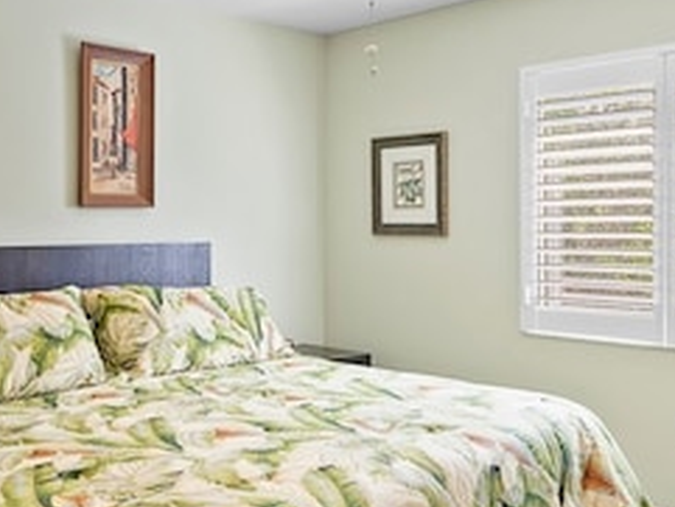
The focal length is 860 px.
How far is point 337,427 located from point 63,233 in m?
1.88

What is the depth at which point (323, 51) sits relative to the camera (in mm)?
5098

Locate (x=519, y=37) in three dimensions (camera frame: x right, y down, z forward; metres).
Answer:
(0.87, -1.05, 4.24)

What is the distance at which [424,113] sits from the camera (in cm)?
463

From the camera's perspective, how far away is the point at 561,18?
409cm

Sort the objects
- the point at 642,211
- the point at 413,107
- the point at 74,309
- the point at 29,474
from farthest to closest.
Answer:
the point at 413,107, the point at 642,211, the point at 74,309, the point at 29,474

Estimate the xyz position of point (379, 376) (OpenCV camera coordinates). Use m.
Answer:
(0.15, 0.46, 3.26)

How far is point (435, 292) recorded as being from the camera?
4617 millimetres

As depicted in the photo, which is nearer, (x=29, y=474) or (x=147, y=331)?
(x=29, y=474)

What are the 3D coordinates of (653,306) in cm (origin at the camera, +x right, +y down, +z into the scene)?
(136, 23, 384)

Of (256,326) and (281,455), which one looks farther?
(256,326)

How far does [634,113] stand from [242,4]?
196 cm

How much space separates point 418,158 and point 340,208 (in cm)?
64

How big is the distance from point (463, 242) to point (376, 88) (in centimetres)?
104

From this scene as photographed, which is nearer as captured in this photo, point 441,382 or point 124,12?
point 441,382

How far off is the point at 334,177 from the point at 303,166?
210 millimetres

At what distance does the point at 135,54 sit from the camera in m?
4.02

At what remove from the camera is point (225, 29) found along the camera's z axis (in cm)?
452

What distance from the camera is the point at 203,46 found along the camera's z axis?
14.4ft

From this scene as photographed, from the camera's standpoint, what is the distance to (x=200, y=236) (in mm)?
4393

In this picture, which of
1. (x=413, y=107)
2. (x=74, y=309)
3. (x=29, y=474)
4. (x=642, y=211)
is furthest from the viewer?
(x=413, y=107)

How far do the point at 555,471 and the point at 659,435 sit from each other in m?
1.50

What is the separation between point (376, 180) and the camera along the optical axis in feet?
16.0
